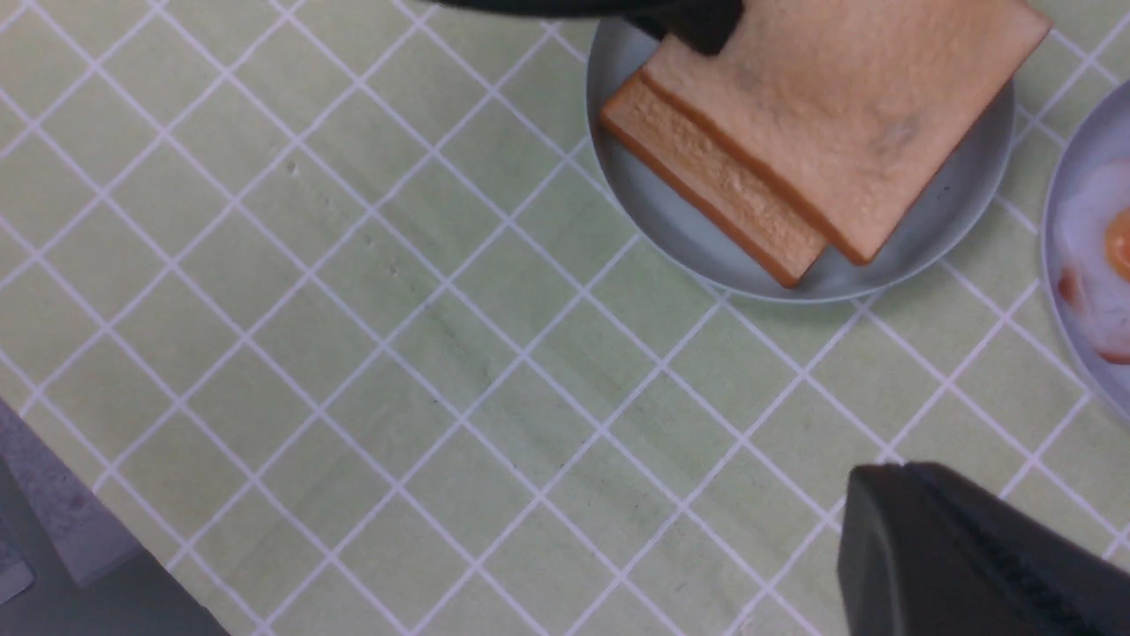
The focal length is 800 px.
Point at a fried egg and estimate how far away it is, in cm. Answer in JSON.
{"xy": [1092, 222], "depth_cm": 35.4}
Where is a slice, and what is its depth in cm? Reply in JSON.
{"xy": [665, 140], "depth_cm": 34.8}
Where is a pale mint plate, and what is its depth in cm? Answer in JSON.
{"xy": [947, 210], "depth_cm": 35.5}
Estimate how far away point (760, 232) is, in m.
0.343
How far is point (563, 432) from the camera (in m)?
0.352
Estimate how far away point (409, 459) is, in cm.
35.1
